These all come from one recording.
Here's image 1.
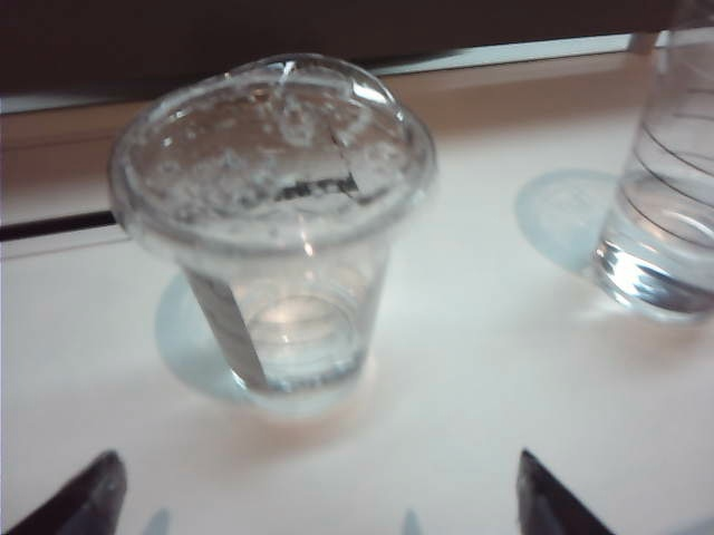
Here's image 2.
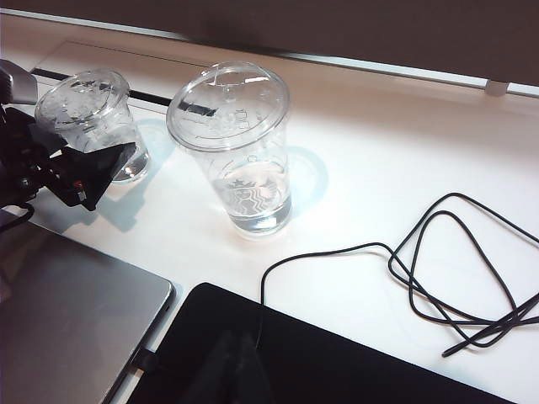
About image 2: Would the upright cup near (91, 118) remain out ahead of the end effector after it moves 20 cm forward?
Yes.
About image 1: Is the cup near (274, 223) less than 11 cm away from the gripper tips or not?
Yes.
